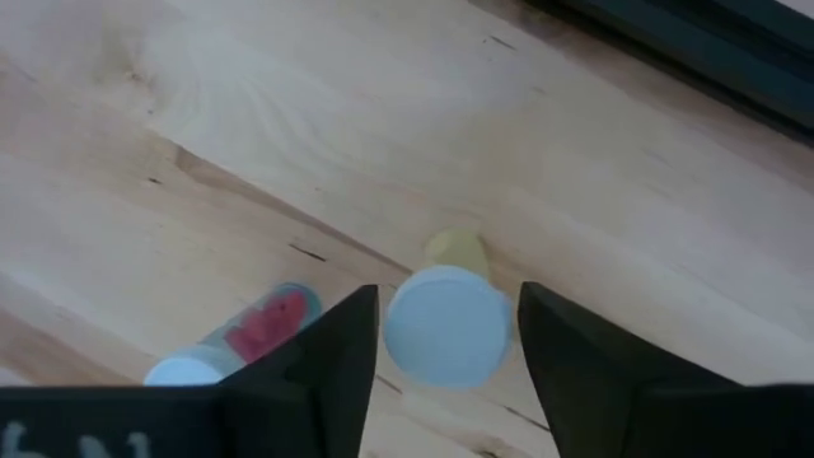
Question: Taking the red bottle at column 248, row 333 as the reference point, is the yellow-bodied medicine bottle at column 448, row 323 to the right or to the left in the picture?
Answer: right

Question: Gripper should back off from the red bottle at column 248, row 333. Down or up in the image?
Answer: up

